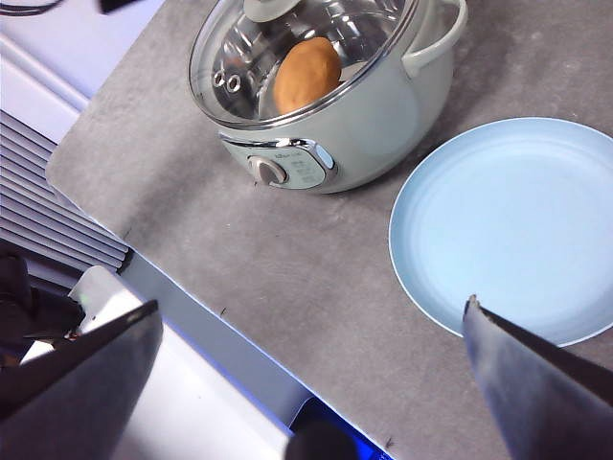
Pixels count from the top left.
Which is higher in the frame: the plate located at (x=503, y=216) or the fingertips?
The plate located at (x=503, y=216)
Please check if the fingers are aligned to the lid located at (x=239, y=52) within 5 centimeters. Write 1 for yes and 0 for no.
0
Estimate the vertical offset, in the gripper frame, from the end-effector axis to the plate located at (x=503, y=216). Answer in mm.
Down: 53 millimeters
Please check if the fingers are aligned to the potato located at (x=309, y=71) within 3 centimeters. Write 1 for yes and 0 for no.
0
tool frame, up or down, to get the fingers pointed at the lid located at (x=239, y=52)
Up
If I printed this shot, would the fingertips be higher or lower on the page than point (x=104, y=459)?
Higher
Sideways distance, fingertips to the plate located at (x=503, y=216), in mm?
Right: 164 millimeters
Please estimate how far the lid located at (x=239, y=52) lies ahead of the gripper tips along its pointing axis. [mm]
399 millimeters
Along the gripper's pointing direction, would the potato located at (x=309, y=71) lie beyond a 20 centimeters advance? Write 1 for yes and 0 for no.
1
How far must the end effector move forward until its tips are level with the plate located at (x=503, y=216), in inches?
9.3 inches
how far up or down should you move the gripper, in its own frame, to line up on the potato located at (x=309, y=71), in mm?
Up: 63 millimeters
